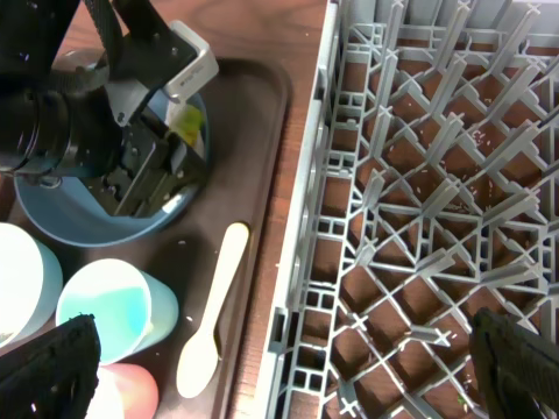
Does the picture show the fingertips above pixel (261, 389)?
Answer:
Yes.
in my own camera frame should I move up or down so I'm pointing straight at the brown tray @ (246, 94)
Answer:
Up.
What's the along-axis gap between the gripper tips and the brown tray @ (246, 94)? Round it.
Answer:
Approx. 36 cm.
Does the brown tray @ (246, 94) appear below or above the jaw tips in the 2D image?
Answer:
Above.
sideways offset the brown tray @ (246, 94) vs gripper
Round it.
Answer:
Left: 4 cm.
